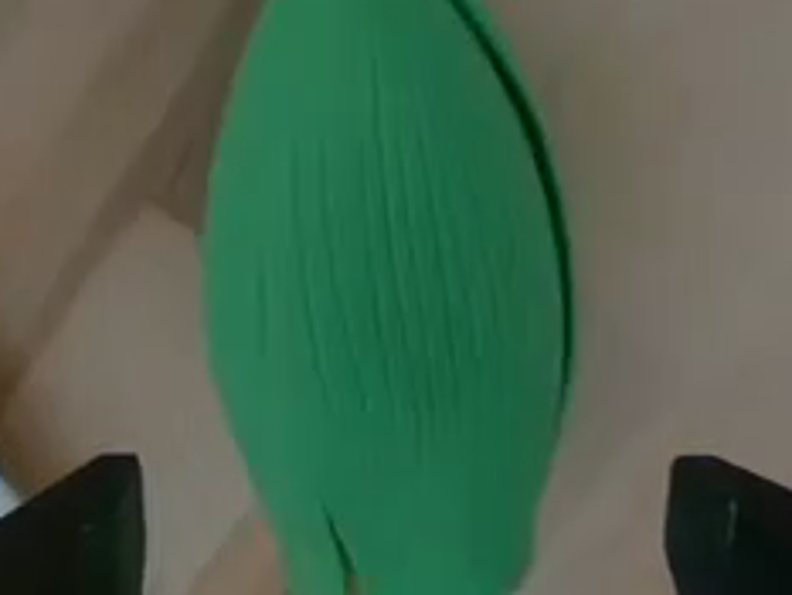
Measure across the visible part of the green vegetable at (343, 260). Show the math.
Real span: about 4.6 cm
Endpoints: (205, 260), (565, 260)
Apparent span = 565 - 205 = 360 px
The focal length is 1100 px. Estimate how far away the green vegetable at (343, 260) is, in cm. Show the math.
Distance = focal length * real span / apparent span = 1100 * 4.6 / 360 = 14.1 cm
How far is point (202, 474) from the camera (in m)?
0.182
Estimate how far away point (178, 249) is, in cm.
17.0
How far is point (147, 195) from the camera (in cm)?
16.7
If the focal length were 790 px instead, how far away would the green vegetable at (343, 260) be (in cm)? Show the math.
Distance = focal length * real span / apparent span = 790 * 4.6 / 360 = 10.1 cm
